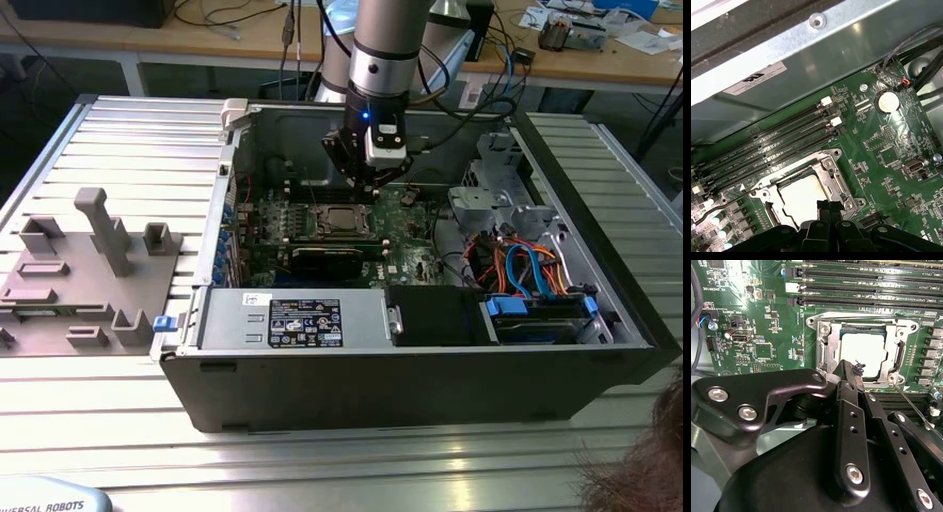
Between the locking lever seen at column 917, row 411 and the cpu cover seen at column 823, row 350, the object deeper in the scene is the locking lever.
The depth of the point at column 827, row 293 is 17 centimeters.
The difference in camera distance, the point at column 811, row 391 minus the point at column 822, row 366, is -10 centimeters.
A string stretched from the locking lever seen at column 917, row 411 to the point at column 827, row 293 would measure 15 centimeters.
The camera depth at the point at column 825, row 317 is 18 centimeters.
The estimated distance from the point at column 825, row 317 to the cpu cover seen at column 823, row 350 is 3 centimeters.
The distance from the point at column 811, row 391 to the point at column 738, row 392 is 4 centimeters.
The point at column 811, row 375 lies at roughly 11 centimeters from the camera.
